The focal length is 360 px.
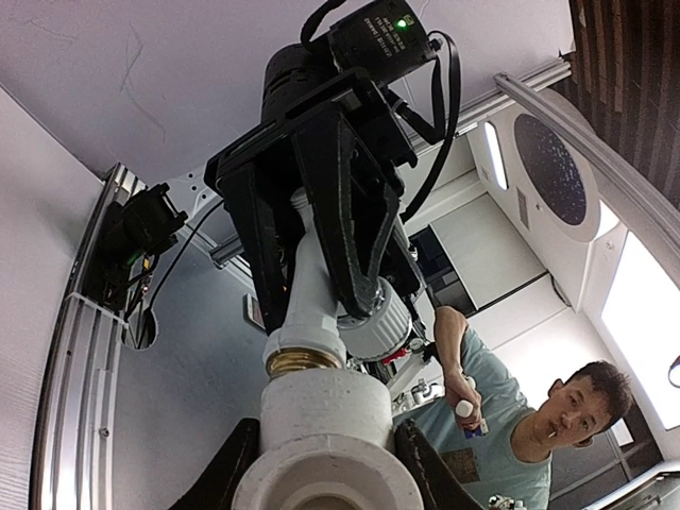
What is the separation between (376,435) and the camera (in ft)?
0.276

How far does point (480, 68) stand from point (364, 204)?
23.35 inches

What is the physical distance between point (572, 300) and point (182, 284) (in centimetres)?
442.0

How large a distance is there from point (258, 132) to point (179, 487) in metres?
0.474

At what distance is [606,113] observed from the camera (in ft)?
5.701

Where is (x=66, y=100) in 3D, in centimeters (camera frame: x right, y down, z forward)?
(-44.0, -24.7, 45.6)

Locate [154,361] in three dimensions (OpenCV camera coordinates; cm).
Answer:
(-26.4, 16.9, 48.1)

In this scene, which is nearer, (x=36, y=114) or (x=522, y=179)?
(x=36, y=114)

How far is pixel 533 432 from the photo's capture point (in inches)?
29.31

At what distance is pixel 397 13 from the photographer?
0.606ft

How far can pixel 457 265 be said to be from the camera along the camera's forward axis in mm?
4738

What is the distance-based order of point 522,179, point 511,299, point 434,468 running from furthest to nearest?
1. point 511,299
2. point 522,179
3. point 434,468

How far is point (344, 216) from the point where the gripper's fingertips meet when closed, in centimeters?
7.5

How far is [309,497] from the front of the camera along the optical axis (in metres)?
0.073

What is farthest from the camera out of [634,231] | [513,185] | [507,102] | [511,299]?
[511,299]

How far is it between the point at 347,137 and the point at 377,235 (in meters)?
0.043

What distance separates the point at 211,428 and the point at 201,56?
1.930ft

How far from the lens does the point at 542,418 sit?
74.5 cm

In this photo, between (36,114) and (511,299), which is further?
(511,299)

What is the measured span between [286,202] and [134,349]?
433 millimetres

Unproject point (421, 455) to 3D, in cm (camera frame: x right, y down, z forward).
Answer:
(2.1, 4.7, 7.2)

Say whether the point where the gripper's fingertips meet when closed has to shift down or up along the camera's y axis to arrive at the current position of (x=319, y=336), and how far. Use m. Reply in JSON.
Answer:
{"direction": "up", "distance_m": 0.025}

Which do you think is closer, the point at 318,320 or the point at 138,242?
the point at 318,320

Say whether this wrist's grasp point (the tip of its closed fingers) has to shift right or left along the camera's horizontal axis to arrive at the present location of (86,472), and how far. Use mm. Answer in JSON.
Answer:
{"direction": "left", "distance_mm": 274}

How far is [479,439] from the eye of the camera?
32.70 inches

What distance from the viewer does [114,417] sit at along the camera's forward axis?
0.367 meters

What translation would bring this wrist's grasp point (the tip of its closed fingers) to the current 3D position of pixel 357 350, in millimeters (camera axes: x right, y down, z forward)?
(12, -5, 69)
